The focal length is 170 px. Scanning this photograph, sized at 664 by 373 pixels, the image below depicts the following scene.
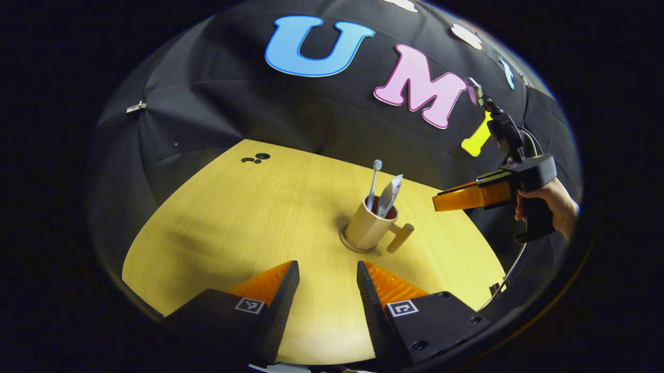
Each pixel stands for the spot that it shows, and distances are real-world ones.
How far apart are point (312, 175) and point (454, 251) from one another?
54.5cm

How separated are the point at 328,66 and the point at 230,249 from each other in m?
0.597

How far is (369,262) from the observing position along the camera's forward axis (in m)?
0.136

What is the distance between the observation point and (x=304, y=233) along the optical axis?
32.3 centimetres

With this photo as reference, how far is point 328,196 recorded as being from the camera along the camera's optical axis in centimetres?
46.1

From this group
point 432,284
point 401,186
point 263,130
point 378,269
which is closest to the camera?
point 378,269

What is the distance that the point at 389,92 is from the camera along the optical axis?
45.3 cm

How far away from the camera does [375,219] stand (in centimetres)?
27.5

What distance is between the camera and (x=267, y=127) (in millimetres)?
565

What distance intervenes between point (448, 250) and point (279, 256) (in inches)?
18.48

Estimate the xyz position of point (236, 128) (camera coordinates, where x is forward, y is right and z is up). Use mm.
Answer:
(541, -375, 286)

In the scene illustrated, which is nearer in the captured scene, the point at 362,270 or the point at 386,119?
the point at 362,270

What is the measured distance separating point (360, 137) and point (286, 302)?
0.627m

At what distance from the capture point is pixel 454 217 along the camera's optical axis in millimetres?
584

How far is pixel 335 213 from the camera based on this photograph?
0.407m

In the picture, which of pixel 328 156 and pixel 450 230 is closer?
pixel 450 230

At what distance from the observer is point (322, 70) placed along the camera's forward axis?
38.6 cm

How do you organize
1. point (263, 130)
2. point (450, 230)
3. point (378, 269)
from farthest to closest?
point (263, 130)
point (450, 230)
point (378, 269)

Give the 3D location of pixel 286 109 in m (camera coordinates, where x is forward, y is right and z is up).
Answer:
(0.510, -0.159, 0.336)

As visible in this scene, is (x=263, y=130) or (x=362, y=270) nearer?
(x=362, y=270)

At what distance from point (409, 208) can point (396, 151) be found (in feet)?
0.915

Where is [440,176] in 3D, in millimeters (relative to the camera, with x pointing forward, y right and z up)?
(722, 561, 91)

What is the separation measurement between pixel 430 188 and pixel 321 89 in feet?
2.379
